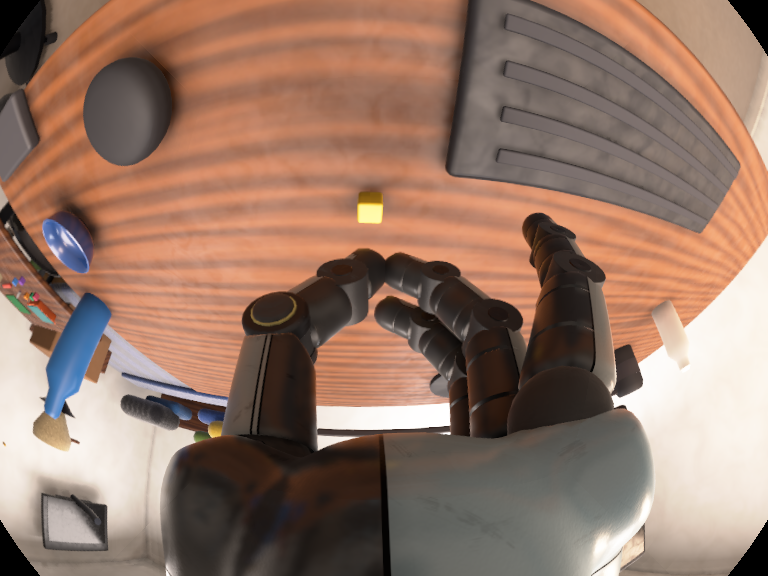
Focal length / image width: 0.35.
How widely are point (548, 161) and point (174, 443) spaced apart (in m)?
3.892

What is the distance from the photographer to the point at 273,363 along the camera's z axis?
0.079m

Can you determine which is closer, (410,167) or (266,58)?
(266,58)

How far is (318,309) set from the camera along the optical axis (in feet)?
0.363

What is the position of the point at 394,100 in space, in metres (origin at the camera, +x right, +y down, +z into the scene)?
(0.008, -0.139, 0.167)

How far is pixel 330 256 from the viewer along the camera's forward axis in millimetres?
297

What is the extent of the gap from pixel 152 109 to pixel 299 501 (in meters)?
0.239

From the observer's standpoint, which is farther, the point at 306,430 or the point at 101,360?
the point at 101,360

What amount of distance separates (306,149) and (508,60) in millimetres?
169

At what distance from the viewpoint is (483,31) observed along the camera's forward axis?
0.357 ft

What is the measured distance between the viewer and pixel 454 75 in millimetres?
150

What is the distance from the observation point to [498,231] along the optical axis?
0.271 metres

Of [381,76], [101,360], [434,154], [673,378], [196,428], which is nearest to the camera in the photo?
[381,76]

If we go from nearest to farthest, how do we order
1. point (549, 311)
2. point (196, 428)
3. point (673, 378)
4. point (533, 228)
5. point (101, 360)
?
point (549, 311) → point (533, 228) → point (101, 360) → point (673, 378) → point (196, 428)

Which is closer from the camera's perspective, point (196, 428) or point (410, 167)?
point (410, 167)

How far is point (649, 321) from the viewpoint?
49.8cm

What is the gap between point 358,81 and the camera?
15.4 cm

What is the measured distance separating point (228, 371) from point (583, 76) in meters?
0.829

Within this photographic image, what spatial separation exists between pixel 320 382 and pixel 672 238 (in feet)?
2.661

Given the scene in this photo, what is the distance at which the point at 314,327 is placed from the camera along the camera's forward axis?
0.108 metres

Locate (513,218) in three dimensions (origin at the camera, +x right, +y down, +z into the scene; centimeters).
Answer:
(13.7, -7.3, 25.7)

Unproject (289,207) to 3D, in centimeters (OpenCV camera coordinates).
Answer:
(-9.1, -7.7, 24.2)

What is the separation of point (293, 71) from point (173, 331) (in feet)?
1.762
